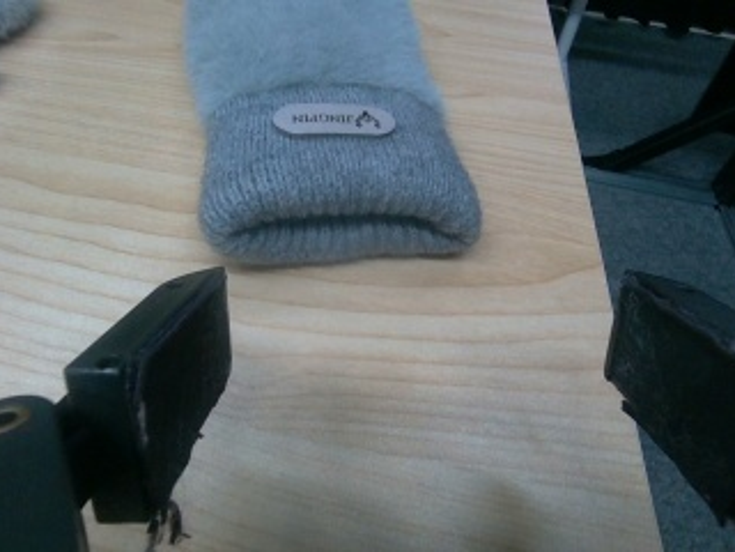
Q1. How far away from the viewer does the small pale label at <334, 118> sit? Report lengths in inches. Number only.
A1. 6.1

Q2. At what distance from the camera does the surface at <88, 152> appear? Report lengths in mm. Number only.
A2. 187

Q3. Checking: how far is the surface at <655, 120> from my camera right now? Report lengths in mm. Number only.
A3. 1403

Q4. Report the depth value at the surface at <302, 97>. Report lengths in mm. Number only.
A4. 163

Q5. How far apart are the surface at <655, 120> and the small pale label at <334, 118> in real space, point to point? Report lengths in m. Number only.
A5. 1.546

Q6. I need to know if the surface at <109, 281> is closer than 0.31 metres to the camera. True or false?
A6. True

